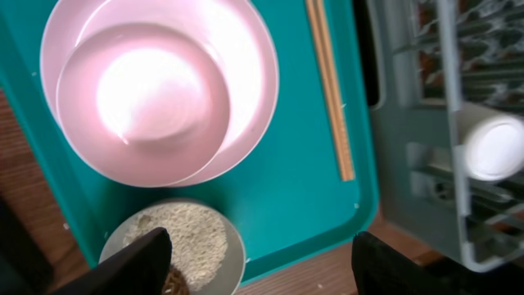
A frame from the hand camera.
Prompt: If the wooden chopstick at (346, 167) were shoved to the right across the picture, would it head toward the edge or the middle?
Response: the edge

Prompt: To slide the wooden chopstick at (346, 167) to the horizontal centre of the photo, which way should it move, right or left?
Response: left

